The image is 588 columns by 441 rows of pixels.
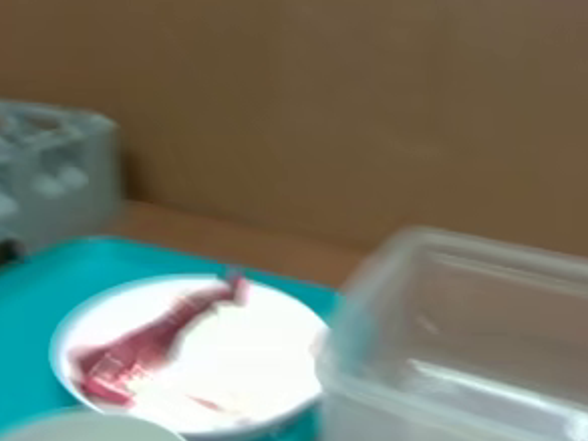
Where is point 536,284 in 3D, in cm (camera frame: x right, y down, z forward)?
(15.1, 4.0, 40.9)

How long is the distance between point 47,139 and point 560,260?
1.509ft

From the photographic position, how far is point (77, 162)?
65.9 centimetres

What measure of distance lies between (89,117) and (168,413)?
41.9 cm

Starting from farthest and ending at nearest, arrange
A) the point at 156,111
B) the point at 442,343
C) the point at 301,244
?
1. the point at 156,111
2. the point at 301,244
3. the point at 442,343

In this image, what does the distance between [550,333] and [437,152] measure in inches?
9.25

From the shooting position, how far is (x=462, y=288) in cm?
42.8

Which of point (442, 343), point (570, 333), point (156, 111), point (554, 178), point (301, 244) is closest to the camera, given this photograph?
point (570, 333)

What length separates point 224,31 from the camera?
0.654 metres

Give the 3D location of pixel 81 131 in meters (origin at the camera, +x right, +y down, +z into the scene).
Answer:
(-0.216, -0.090, 0.659)

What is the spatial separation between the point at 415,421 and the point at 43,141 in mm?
472

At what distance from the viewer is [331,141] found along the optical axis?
64.7 centimetres

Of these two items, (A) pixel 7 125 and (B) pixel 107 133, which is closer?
(B) pixel 107 133

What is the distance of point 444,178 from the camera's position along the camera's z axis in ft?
2.012

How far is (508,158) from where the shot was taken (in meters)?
0.584

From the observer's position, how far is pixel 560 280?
402mm

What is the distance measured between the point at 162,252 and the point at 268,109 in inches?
7.27

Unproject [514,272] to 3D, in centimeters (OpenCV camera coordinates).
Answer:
(13.8, 3.3, 41.1)

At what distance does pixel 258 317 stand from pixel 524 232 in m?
0.268

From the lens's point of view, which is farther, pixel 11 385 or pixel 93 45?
pixel 93 45

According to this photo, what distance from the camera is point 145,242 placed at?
2.172 ft

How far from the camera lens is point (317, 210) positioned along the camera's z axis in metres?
0.679

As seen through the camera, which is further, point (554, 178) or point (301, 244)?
point (301, 244)
